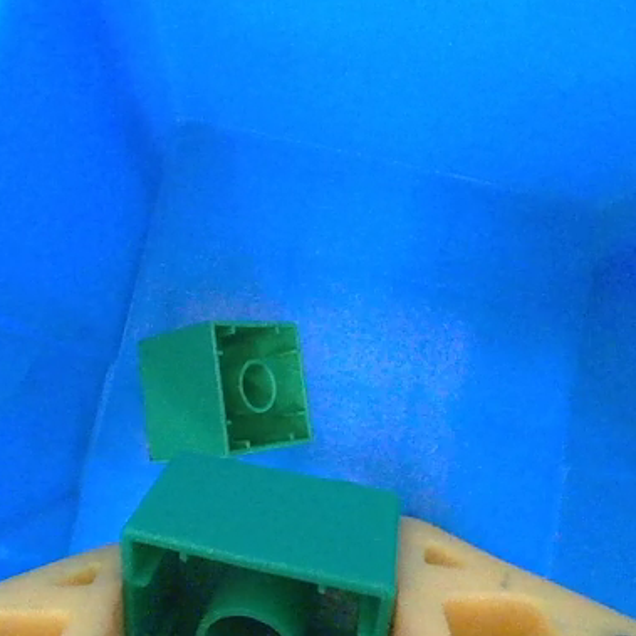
Query: Estimate how far from the lens the small green brick at pixel column 224, row 388 is. Use cm.
Result: around 15.8 centimeters
Query: sideways move needed to align with the small green brick at pixel column 224, row 388, in cm?
Result: 0.5 centimeters to the left
